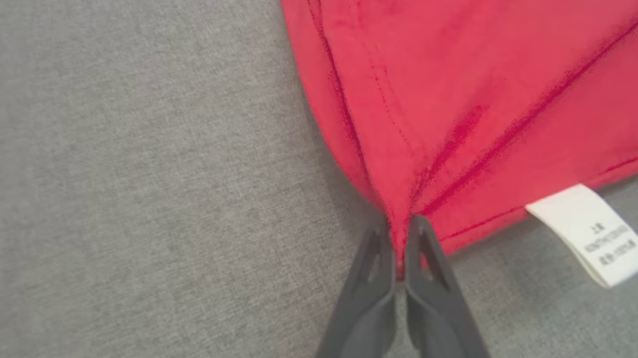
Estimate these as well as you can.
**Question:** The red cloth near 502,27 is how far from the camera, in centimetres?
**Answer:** Approximately 17.2 cm.

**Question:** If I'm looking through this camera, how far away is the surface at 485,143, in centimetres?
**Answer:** Approximately 14.3 cm.

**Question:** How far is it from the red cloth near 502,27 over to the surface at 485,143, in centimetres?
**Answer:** Approximately 6.5 cm.

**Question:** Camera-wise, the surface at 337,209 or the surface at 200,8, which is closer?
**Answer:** The surface at 337,209.

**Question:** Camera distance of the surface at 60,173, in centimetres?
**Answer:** Approximately 15.4 cm.

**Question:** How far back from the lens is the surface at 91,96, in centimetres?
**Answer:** Approximately 17.0 cm.

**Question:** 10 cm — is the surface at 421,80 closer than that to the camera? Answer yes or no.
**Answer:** No.

